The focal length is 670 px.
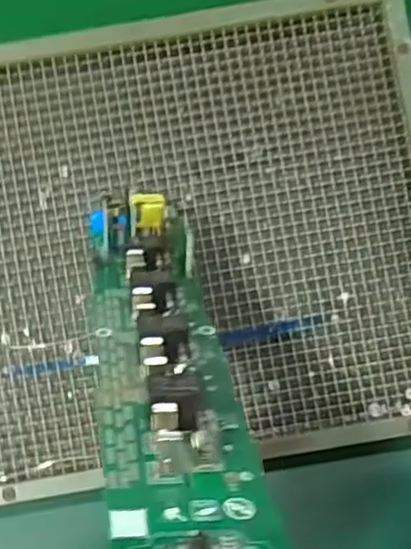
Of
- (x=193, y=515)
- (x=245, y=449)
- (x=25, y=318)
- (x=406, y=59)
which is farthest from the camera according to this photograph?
(x=406, y=59)

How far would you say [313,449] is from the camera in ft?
1.177

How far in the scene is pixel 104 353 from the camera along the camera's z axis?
0.245m

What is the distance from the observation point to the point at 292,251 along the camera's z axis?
15.21 inches

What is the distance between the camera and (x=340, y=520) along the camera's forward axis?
374 millimetres

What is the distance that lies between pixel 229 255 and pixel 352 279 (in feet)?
0.227

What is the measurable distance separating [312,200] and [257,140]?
0.150ft

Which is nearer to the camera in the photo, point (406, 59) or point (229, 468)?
point (229, 468)

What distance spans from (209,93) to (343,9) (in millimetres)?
89

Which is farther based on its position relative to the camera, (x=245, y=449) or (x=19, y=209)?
(x=19, y=209)

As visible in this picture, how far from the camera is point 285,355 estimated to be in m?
0.376

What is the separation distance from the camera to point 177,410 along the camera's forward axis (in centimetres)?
19.8

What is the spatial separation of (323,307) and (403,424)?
3.01 inches

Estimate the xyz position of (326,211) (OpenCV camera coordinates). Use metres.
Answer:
(0.067, -0.034, 0.392)

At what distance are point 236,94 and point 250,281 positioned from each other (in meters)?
0.106

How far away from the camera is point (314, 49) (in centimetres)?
40.5

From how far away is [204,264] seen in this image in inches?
15.01

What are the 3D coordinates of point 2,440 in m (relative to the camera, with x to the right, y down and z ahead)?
(-0.112, 0.091, 0.352)

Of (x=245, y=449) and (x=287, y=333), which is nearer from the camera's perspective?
(x=245, y=449)

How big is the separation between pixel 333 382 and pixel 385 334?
0.040 m

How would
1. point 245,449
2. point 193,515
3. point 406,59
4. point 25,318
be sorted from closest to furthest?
point 193,515 < point 245,449 < point 25,318 < point 406,59

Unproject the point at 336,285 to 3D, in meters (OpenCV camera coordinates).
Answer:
(0.072, 0.007, 0.385)

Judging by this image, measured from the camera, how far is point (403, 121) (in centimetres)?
40.3
